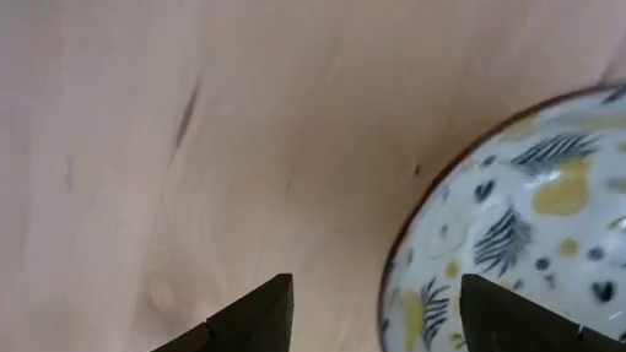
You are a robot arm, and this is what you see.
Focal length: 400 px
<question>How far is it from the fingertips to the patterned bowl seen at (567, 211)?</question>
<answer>The fingertips are 9.6 cm from the patterned bowl seen at (567, 211).</answer>
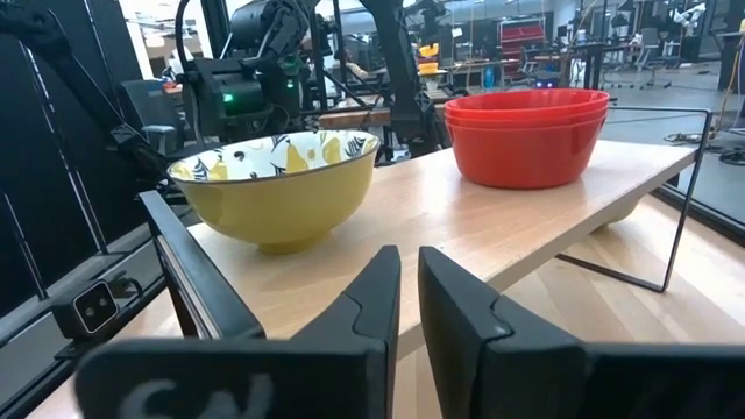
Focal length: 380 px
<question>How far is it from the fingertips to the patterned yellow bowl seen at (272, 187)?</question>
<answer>The fingertips are 8.5 cm from the patterned yellow bowl seen at (272, 187).</answer>
